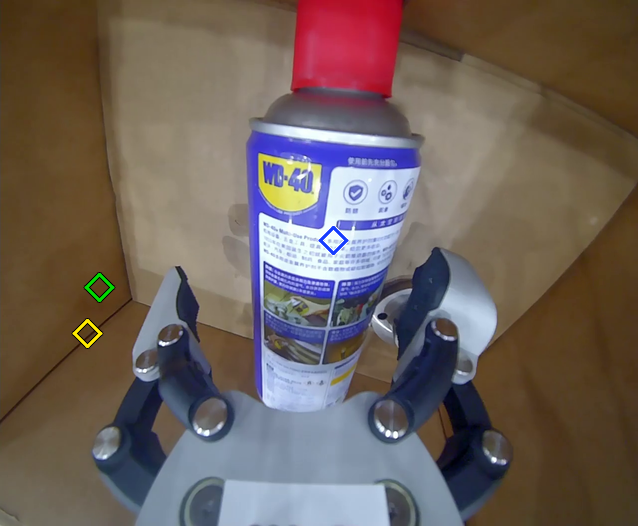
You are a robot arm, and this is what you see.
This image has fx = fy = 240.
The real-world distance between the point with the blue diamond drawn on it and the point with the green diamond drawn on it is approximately 199 mm.
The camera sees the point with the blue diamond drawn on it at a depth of 73 mm.
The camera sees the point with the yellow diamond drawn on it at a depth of 169 mm.
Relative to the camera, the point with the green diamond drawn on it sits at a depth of 177 mm.
